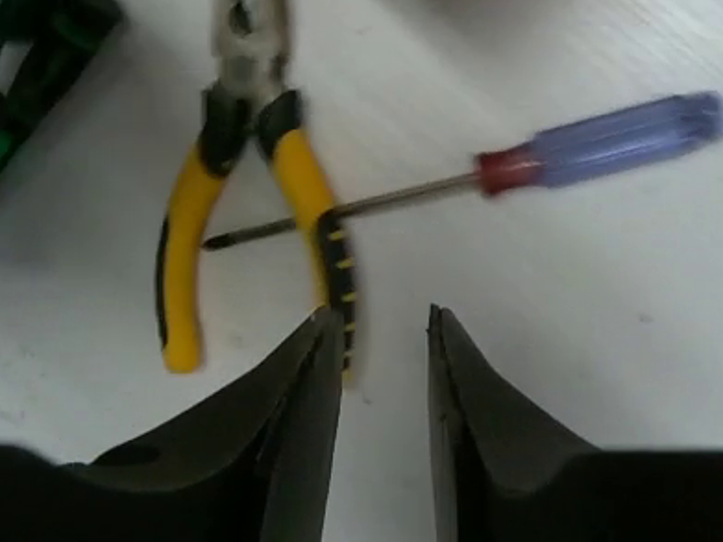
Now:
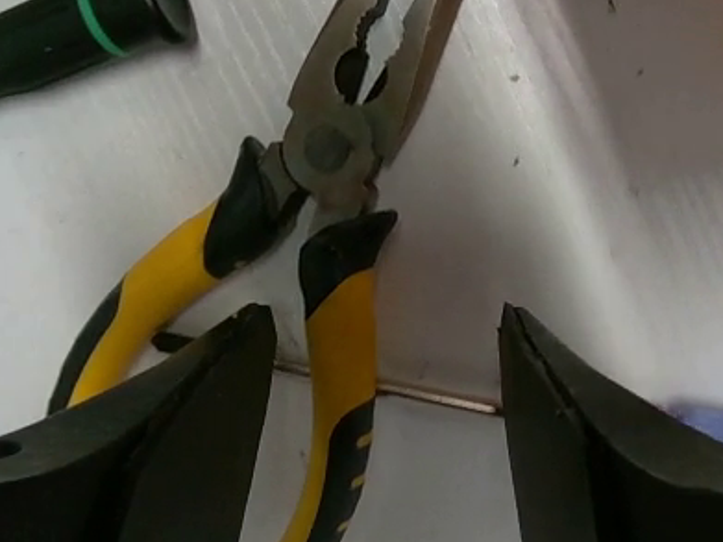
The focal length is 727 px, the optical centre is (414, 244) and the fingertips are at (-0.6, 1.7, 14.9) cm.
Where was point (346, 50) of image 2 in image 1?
[231, 8]
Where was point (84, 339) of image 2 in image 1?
[158, 257]
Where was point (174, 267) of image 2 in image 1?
[193, 187]
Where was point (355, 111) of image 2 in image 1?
[249, 40]
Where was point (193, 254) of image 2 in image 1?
[201, 173]
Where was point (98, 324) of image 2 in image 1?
[163, 243]
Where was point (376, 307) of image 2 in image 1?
[313, 151]
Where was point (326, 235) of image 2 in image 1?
[264, 118]
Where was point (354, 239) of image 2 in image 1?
[283, 113]
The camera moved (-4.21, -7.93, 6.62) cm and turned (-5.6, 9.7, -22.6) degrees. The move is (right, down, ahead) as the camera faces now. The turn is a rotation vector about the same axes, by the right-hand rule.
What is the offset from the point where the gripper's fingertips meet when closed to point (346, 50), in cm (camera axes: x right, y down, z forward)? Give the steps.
Match in image 1: (231, 8)
Lens distortion: small
With the camera's turn undone = (231, 8) rotated by (5.6, -9.7, 22.6) degrees = (218, -169)
Shift in y = -169 - 50 = -219 px
Pixels from centre = -169 - 244 = -413 px
Depth = (focal length · move down - pixels from centre · move ahead) / shift = (727 · (-7.93) - (-413) · 6.62) / (-219) = (-5765.11 - (-2734.06)) / (-219) = -3031.05 / (-219) = 13.8 cm
Right of the camera = (x - centre x) · depth / focal length = (346 - 414) · 13.8 / 727 = -1.3 cm
Down from the camera = (y - centre y) · depth / focal length = (50 - 244) · 13.8 / 727 = -3.7 cm
Offset = (right, down, depth) - fingertips = (-1.3, -3.7, 13.8) - (-0.6, 1.7, 14.9) = (-0.7, -5.4, -1.1) cm
Is that point where the fingertips would close? no
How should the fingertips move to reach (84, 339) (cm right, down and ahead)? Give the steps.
Match in image 1: (158, 257)
Lens distortion: small
With the camera's turn undone = (158, 257) rotated by (5.6, -9.7, 22.6) degrees = (40, 52)
Shift in y = 52 - 339 = -287 px
Pixels from centre = 52 - 244 = -192 px
Depth = (focal length · move down - pixels from centre · move ahead) / shift = (727 · (-7.93) - (-192) · 6.62) / (-287) = (-5765.11 - (-1271.04)) / (-287) = -4494.07 / (-287) = 15.7 cm
Right of the camera = (x - centre x) · depth / focal length = (84 - 414) · 15.7 / 727 = -7.1 cm
Down from the camera = (y - centre y) · depth / focal length = (339 - 244) · 15.7 / 727 = 2.1 cm
Offset = (right, down, depth) - fingertips = (-7.1, 2.1, 15.7) - (-0.6, 1.7, 14.9) = (-6.5, 0.4, 0.8) cm
Is that point where the fingertips would close? no
